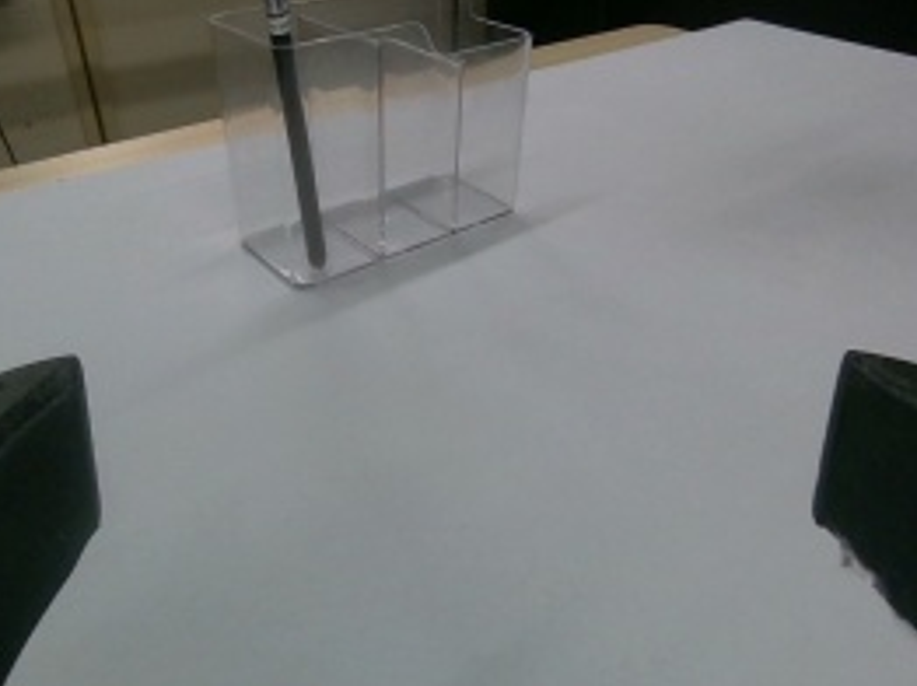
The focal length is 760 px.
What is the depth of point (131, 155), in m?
0.507
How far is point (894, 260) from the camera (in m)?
0.332
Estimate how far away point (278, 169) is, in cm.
29.4
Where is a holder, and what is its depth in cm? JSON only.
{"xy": [411, 68], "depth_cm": 29.6}
